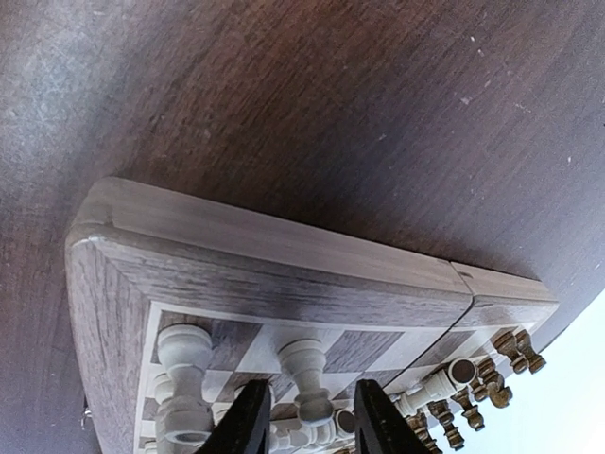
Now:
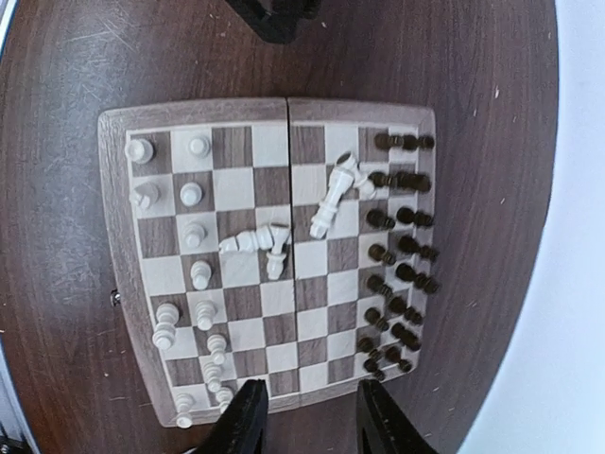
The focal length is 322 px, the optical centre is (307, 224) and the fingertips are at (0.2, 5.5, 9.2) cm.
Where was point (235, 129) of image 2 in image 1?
[381, 333]
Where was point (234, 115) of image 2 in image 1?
[396, 318]
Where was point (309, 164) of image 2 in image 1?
[426, 365]
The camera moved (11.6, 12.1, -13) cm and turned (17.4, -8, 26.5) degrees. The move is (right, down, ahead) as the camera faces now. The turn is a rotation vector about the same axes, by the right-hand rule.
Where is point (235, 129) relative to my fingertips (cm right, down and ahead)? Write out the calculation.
In image 1: (381, 333)
Lens distortion: small
Corrected for the turn = (381, 333) rotated by (-17.4, 8, -26.5) degrees = (520, 396)
Parallax in x = 520 - 235 = 285 px
Pixels from centre = 520 - 307 = 213 px
Depth = (focal length * move right - pixels from centre * move ahead) / parallax = (322 * 11.6 - 213 * (-13)) / 285 = (3735.2 - (-2769)) / 285 = 6504.2 / 285 = 22.8 cm
Right of the camera: about -5.3 cm
Down from the camera: about -7.1 cm
From the fingertips = (right, down, depth) - fingertips = (-5.3, -7.1, 22.8) - (0.2, 5.5, 9.2) = (-5.5, -12.6, 13.6) cm
If I closed now, would that point be between the fingertips? no
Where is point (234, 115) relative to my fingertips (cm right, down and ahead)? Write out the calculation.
In image 1: (396, 318)
Lens distortion: small
Corrected for the turn = (396, 318) rotated by (-17.4, 8, -26.5) degrees = (526, 370)
Parallax in x = 526 - 234 = 292 px
Pixels from centre = 526 - 307 = 219 px
Depth = (focal length * move right - pixels from centre * move ahead) / parallax = (322 * 11.6 - 219 * (-13)) / 292 = (3735.2 - (-2847)) / 292 = 6582.2 / 292 = 22.5 cm
Right of the camera: about -5.4 cm
Down from the camera: about -8.1 cm
From the fingertips = (right, down, depth) - fingertips = (-5.4, -8.1, 22.5) - (0.2, 5.5, 9.2) = (-5.6, -13.6, 13.3) cm
If I closed now, would that point be between the fingertips? no
